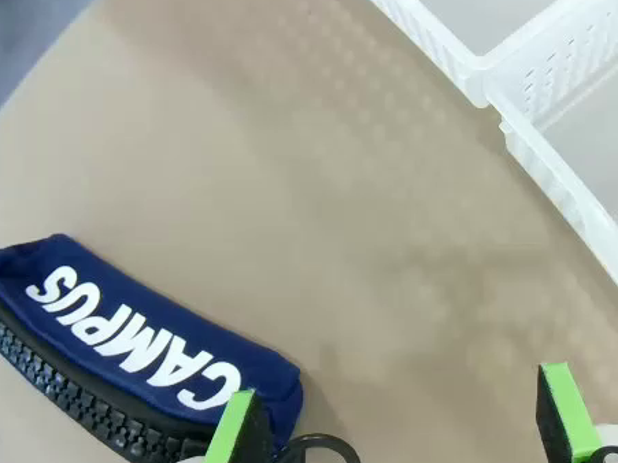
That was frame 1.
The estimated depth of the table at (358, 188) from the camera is 25.7 centimeters.
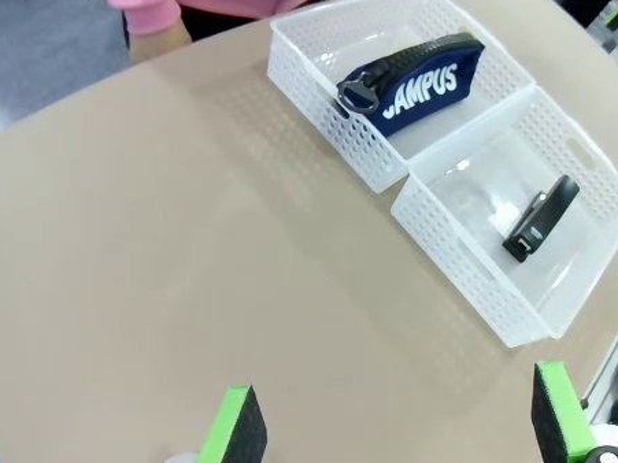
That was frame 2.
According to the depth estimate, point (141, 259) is 41.7 centimeters from the camera.
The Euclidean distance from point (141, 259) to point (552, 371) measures 36.8 centimeters.
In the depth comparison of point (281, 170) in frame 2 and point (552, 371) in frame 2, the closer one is point (552, 371) in frame 2.
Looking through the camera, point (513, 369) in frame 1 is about 22.1 centimeters away.
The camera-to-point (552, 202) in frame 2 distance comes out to 52.4 centimeters.
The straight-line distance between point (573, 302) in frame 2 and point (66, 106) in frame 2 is 55.9 centimeters.
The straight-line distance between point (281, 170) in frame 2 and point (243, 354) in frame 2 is 19.2 centimeters.
